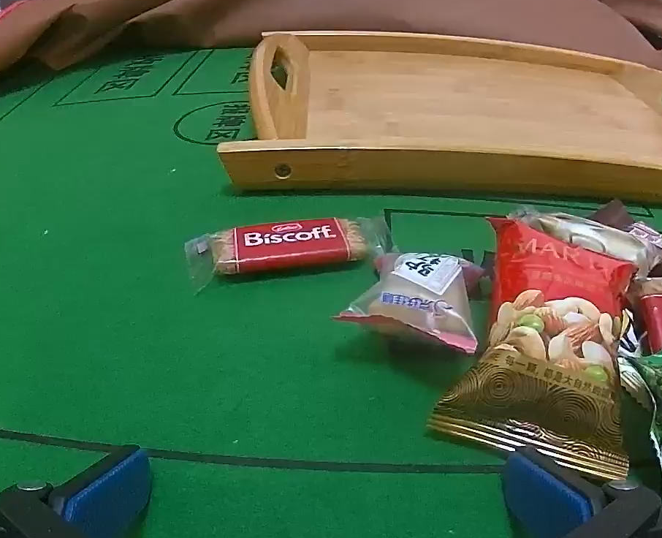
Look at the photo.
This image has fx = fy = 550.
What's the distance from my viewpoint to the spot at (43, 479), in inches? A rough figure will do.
6
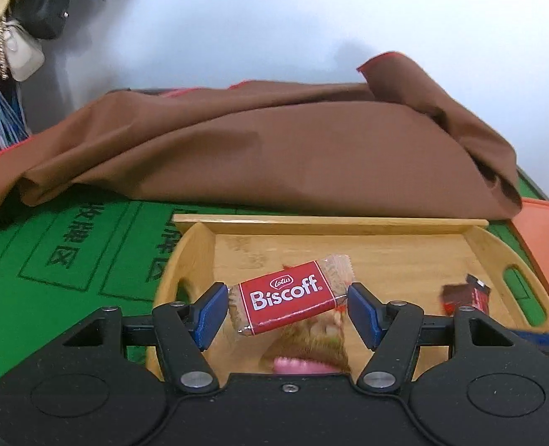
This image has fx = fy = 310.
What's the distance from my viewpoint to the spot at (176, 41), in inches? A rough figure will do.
27
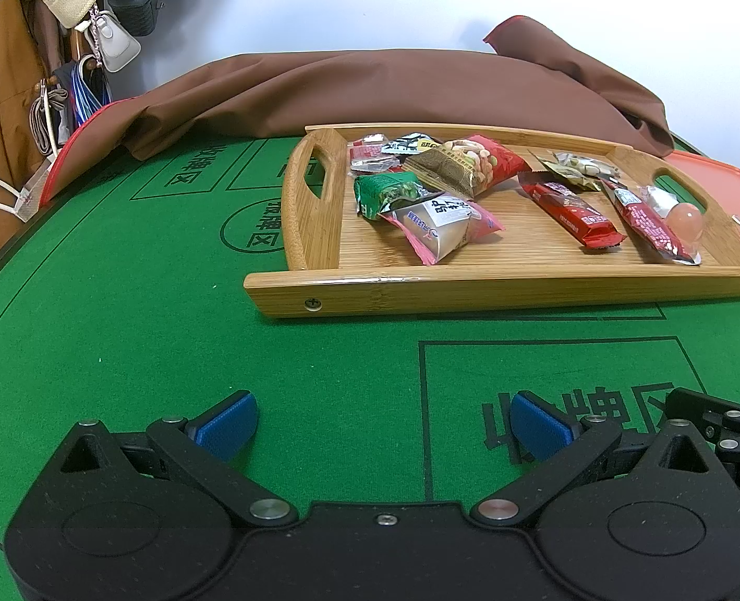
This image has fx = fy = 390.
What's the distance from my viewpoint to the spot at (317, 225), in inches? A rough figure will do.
9
